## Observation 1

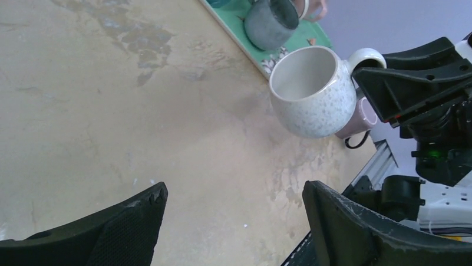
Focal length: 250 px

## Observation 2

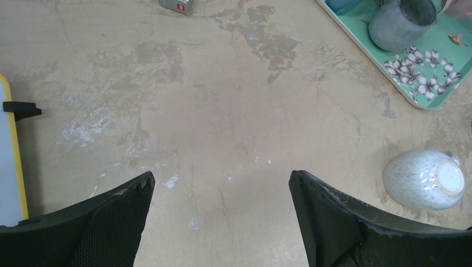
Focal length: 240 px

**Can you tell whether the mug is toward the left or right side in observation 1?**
right

